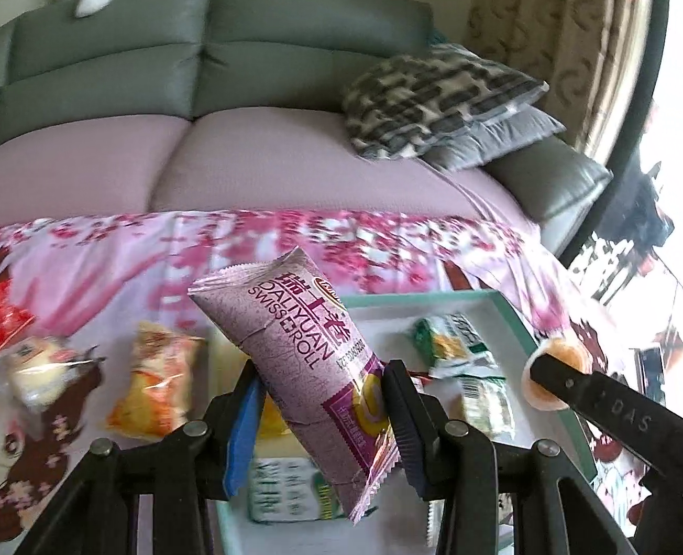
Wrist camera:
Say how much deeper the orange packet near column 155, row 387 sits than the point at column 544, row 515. About 0.126 m
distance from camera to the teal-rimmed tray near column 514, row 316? About 0.307 m
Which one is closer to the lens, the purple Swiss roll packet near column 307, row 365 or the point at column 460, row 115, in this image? The purple Swiss roll packet near column 307, row 365
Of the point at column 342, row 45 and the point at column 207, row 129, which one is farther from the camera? The point at column 342, row 45
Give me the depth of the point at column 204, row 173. About 0.460 m
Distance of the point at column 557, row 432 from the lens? About 0.229 m
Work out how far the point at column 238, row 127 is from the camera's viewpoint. About 0.631 m
